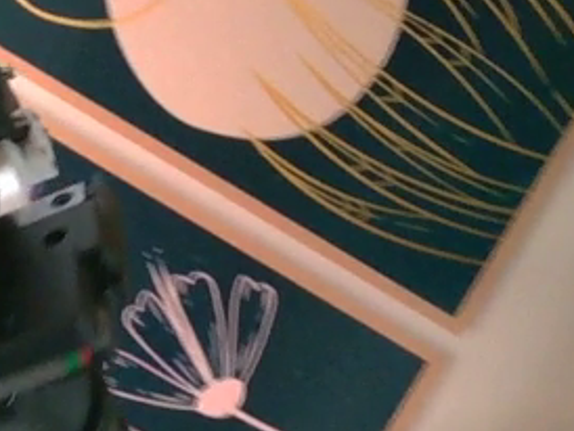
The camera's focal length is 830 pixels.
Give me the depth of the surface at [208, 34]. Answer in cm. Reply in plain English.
It's about 69.9 cm away.
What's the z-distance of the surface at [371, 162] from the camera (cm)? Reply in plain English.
Roughly 71.5 cm.
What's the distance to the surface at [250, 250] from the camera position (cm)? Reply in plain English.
I'd estimate 69.5 cm.
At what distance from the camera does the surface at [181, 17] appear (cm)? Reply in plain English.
69.6 cm.
